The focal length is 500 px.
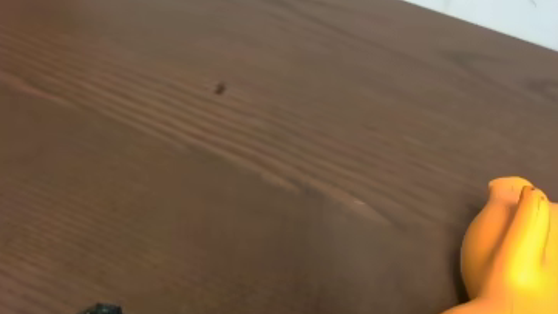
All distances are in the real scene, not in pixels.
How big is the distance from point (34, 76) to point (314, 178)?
212 millimetres

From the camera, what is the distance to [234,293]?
0.854 feet

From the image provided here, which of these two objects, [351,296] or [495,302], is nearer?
[495,302]

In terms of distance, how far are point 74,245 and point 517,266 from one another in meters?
0.218

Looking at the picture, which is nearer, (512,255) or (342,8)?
(512,255)

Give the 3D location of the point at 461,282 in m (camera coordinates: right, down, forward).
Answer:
(0.104, 0.072, 0.275)

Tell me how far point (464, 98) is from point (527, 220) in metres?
0.237

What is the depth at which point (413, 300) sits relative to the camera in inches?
10.40

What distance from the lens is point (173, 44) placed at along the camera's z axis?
1.430 feet

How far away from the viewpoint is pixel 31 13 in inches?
17.59

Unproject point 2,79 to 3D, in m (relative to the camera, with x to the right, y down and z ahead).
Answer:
(-0.187, -0.053, 0.375)

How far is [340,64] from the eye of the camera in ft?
1.458

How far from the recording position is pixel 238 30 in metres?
0.468

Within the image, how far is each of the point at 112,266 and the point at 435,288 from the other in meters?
0.170

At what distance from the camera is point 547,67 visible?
1.610ft

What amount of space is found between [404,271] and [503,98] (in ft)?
0.776

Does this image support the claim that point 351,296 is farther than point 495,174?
No

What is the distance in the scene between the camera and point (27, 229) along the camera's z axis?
280 millimetres

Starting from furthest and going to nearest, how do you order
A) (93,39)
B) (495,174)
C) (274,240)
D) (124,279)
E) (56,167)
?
(93,39), (495,174), (56,167), (274,240), (124,279)

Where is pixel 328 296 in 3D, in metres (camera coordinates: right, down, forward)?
(0.027, 0.073, 0.262)

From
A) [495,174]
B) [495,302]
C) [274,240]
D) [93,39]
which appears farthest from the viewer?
[93,39]

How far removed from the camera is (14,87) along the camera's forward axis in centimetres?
36.9

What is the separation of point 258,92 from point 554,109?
27.0 centimetres
